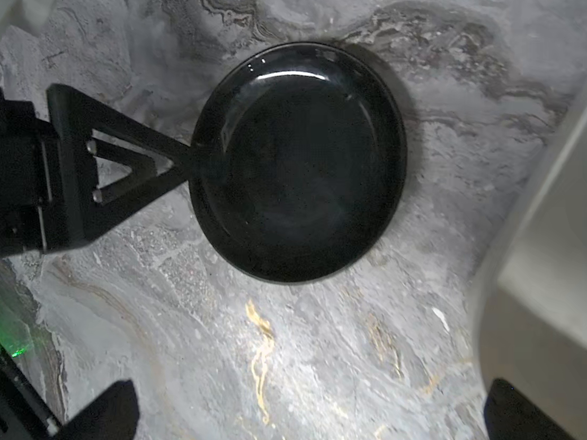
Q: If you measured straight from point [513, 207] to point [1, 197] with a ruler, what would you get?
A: 25.1 centimeters.
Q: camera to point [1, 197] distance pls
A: 14.7 centimeters.
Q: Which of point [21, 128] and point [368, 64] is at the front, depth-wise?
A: Point [21, 128].
